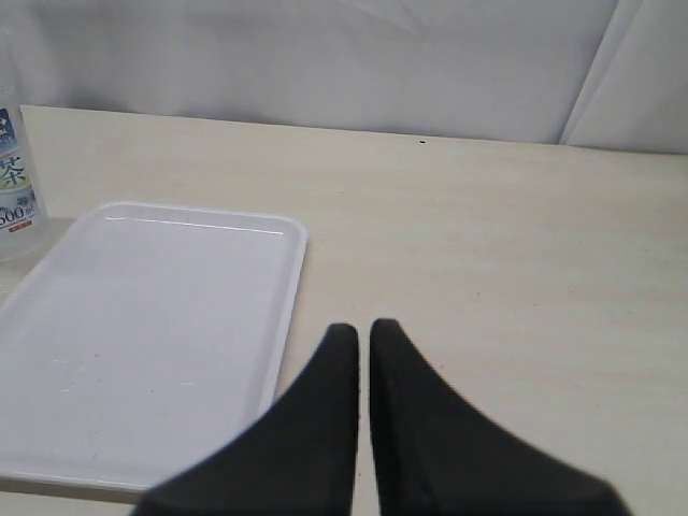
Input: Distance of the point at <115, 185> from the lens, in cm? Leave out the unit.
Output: 54.8
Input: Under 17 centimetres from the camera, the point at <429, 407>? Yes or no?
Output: Yes
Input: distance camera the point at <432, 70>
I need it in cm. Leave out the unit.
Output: 65.4
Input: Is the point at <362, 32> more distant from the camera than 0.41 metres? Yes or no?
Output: Yes
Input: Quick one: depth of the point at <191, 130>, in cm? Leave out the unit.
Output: 67.6
